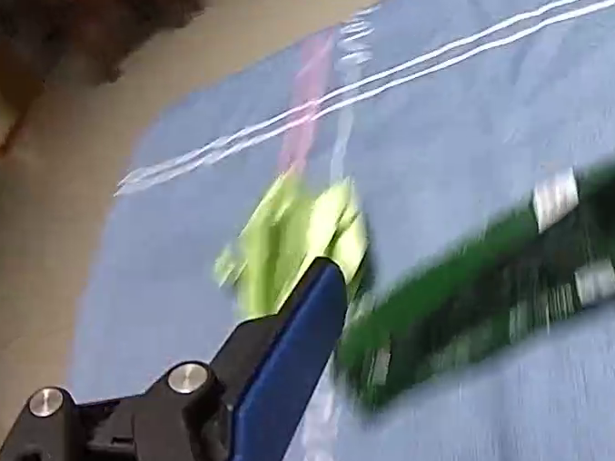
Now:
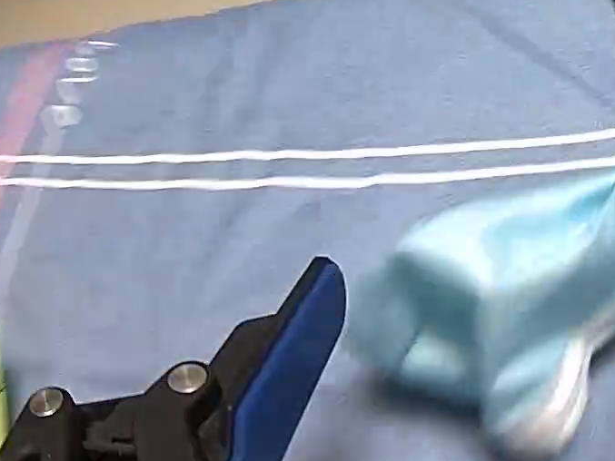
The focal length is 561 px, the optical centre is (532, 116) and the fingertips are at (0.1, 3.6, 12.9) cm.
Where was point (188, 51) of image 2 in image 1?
out of view
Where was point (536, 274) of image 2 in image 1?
out of view
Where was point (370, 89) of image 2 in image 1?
out of view
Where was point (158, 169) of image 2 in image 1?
[453, 51]
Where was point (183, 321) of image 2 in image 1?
[507, 118]
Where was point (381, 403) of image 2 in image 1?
out of view
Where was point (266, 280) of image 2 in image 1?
[561, 74]
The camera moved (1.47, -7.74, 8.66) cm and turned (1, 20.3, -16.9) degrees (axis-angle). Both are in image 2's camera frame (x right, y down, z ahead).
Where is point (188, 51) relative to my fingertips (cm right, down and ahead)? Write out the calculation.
Same point in image 1: out of view, so can't triangulate
Estimated depth ≈ 22.9 cm
Right of the camera ≈ -16.3 cm
Down from the camera ≈ -3.1 cm
From the fingertips = (right, down, depth) - fingertips = (-16.3, -3.1, 22.9) - (0.1, 3.6, 12.9) = (-16.4, -6.7, 10.0) cm
Is that point where the fingertips would close? no
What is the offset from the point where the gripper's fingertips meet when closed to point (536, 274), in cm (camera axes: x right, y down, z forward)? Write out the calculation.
Same point in image 1: out of view, so can't triangulate
Estimated depth ≈ 10.8 cm
Right of the camera = (x - centre x) * depth / focal length = (536 - 532) * 10.8 / 561 = 0.1 cm
Down from the camera = (y - centre y) * depth / focal length = (274 - 116) * 10.8 / 561 = 3.0 cm
From the fingertips = (right, down, depth) - fingertips = (0.1, 3.0, 10.8) - (0.1, 3.6, 12.9) = (0.0, -0.6, -2.1) cm
Is that point where the fingertips would close? maybe
